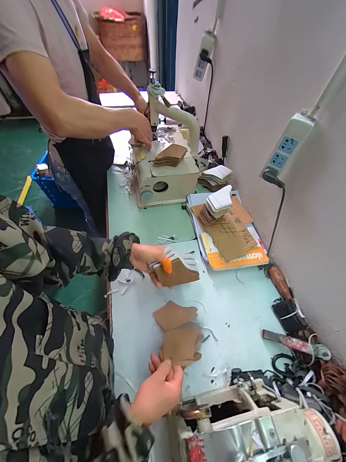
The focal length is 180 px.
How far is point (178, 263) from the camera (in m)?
0.454
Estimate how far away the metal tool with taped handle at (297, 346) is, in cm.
47.9
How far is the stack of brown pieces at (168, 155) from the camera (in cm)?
66.3
